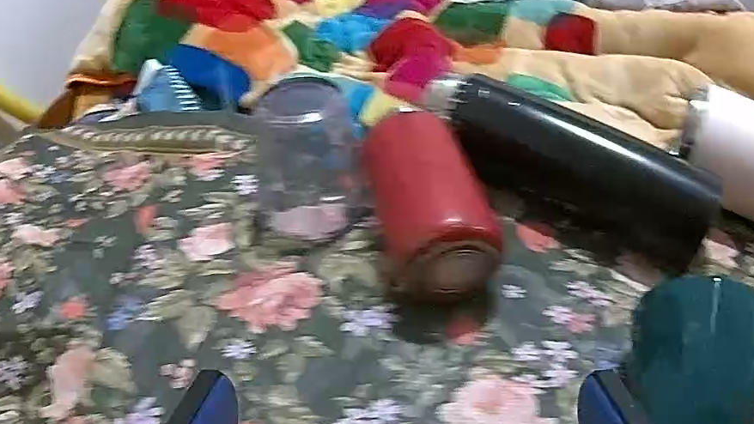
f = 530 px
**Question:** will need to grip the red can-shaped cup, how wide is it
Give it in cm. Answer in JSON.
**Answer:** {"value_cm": 5.6}

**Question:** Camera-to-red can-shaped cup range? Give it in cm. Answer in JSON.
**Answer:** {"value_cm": 24.7}

